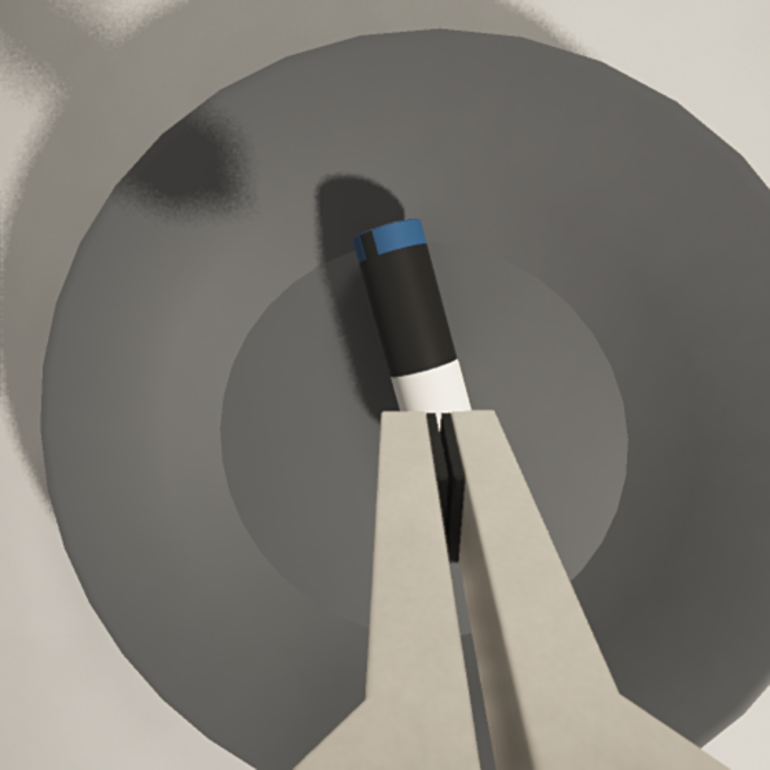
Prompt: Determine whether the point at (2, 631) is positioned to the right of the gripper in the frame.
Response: no

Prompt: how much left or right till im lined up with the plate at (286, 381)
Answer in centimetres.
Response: left by 3.7 centimetres

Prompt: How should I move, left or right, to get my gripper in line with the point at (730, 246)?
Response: right

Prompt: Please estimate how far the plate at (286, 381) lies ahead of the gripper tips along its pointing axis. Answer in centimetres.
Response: 6.8 centimetres

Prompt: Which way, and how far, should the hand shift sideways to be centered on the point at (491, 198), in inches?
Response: right by 0.8 inches

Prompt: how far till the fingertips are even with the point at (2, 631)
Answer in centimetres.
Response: 6.0 centimetres

